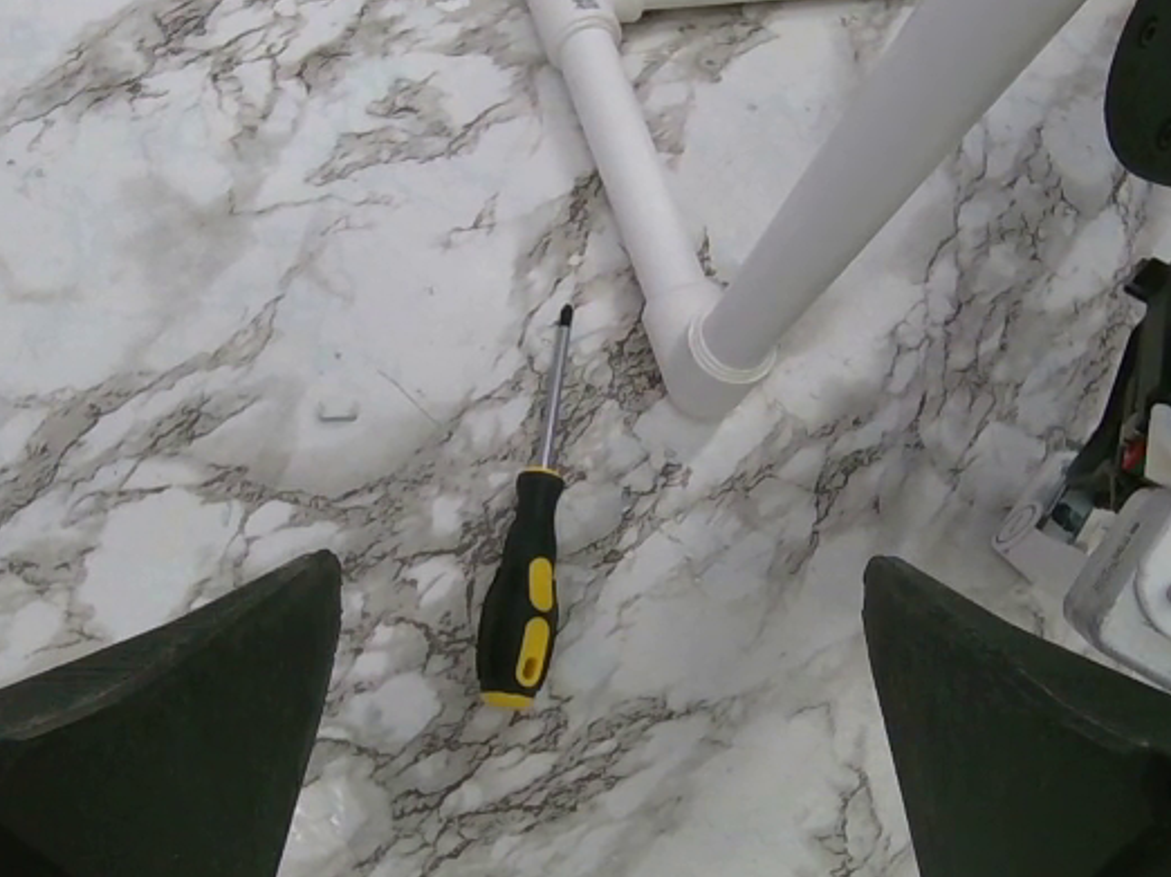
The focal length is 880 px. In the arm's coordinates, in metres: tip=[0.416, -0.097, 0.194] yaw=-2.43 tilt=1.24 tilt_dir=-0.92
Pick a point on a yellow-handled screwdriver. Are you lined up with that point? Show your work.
Yellow-handled screwdriver: pixel (521, 606)
Where the gripper would land if lowered vertically: (533, 683)
Error right in the picture ≈ -0.005 m
Error up in the picture ≈ 0.025 m
Picture right, in the arm's axes = (cos(yaw), sin(yaw)) = (cos(-2.43), sin(-2.43)) = (-0.757, -0.653)
Picture up, in the arm's axes = (-sin(yaw), cos(yaw)) = (0.653, -0.757)
Move = error right × picture right + error up × picture up = -0.005 × (-0.757, -0.653) + 0.025 × (0.653, -0.757) = (0.020, -0.016) m
New position = tip + move = (0.416, -0.097) + (0.020, -0.016) = (0.436, -0.113) m
Length of the move = √(0.020² + (-0.016)²) = 0.026 m
Lined up (within 0.02 m)? 0.026 ≥ 0.02, so no
